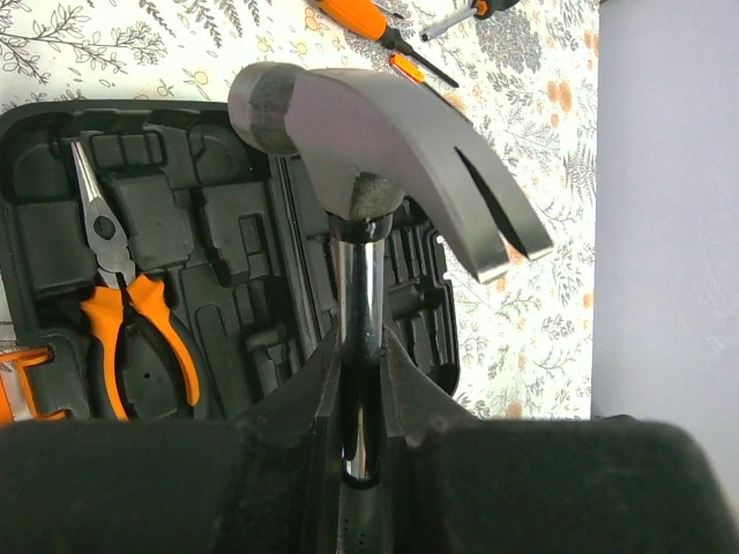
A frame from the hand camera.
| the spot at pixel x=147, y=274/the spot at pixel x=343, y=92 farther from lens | the spot at pixel x=147, y=274 |
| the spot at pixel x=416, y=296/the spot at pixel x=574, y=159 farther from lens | the spot at pixel x=574, y=159 |
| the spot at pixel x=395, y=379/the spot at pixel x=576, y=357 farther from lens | the spot at pixel x=576, y=357 |
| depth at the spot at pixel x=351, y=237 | 91mm |
